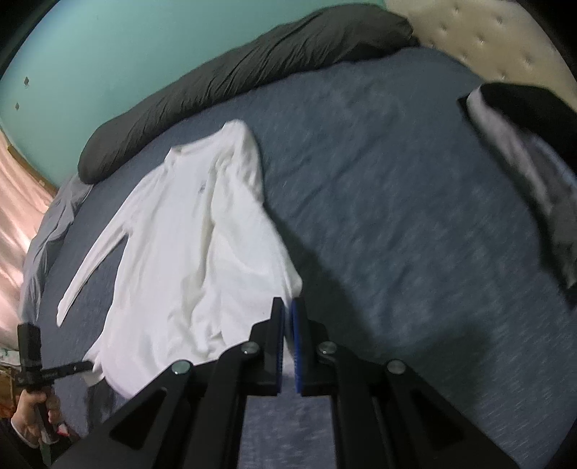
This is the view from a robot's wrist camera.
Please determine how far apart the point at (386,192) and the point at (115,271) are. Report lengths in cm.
53.9 cm
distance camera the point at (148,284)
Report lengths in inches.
12.4 in
